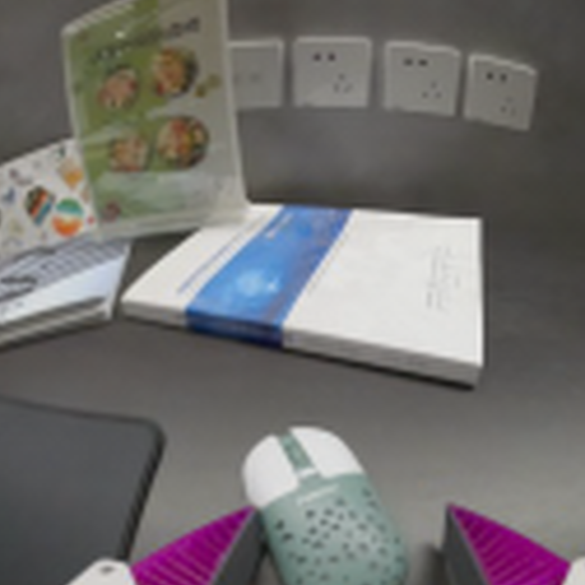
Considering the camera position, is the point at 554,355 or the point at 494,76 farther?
the point at 494,76

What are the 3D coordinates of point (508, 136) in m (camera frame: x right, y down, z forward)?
(0.315, -0.252, 0.526)

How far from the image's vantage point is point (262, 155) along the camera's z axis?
1.960 feet

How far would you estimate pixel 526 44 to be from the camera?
0.444 m

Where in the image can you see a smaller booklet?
(34, 290)

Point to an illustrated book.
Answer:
(132,109)

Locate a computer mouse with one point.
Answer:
(322, 536)

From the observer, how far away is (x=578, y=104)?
18.50 inches

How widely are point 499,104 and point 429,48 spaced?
13.4cm

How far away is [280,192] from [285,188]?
1.1cm

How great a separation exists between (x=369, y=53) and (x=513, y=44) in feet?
0.717

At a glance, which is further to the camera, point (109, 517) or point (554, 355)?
point (554, 355)

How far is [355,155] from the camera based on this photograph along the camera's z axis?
1.912ft

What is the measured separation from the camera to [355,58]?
506 millimetres

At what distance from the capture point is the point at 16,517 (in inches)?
8.03

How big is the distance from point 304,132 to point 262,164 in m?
0.081

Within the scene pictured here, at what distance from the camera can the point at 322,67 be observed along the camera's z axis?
0.520 metres

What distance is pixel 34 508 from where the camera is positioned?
21.4cm

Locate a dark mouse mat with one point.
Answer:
(20, 489)

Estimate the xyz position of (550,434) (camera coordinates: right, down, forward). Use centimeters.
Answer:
(18.9, 9.9, 24.2)

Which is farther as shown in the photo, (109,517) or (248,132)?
(248,132)
